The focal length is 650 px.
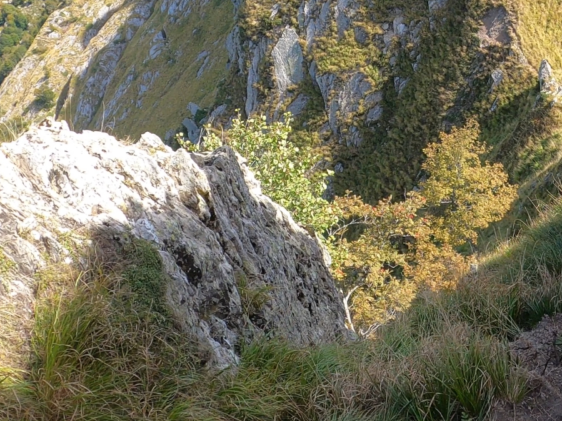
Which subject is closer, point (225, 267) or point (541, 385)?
point (541, 385)

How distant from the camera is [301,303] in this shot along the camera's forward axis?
11.4m

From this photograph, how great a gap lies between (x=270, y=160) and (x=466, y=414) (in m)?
23.6

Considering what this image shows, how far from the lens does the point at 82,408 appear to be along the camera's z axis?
198 inches

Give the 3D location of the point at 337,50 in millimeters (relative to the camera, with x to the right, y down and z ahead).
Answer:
(4978, -13991, 57159)

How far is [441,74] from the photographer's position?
166 ft

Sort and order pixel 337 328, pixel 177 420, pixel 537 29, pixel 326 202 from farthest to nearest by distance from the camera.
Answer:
1. pixel 537 29
2. pixel 326 202
3. pixel 337 328
4. pixel 177 420

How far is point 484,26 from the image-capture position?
4839cm

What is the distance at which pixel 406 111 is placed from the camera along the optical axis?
52.4 m

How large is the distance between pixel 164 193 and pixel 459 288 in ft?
12.9

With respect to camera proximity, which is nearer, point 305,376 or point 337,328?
point 305,376

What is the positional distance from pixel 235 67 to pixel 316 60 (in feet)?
43.2

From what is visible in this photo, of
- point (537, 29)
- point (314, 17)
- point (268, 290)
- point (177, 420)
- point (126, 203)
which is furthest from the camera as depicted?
point (314, 17)

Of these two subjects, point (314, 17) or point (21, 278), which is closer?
point (21, 278)

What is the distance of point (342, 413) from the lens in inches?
206

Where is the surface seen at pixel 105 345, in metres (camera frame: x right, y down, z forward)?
(-1.26, 1.01, 5.52)

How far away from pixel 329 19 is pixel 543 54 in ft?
66.6

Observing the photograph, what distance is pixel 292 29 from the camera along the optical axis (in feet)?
198

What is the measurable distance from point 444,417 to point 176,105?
7855cm

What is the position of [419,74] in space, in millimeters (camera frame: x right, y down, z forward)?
(11260, -11212, 52292)

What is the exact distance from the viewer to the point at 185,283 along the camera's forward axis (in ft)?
23.5

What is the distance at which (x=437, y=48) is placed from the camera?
51337mm

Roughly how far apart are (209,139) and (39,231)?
20.4m
